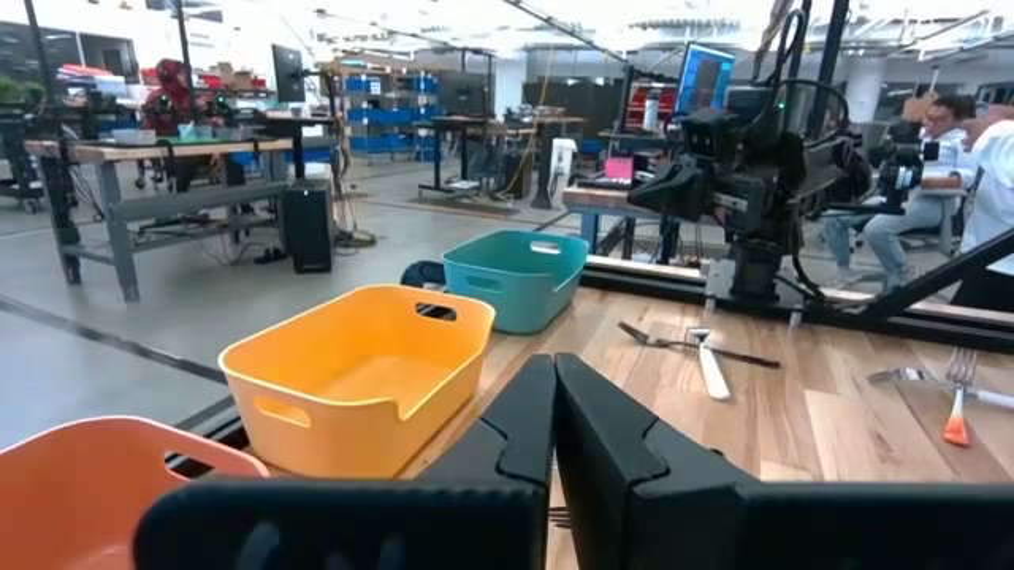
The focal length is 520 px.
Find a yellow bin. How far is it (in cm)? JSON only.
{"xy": [354, 377], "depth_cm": 48.2}
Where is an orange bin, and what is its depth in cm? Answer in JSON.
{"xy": [86, 475], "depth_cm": 27.9}
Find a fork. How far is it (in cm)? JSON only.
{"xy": [967, 357], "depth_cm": 58.5}
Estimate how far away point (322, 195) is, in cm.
348.5
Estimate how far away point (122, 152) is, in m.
2.82
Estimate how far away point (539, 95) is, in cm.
525.6
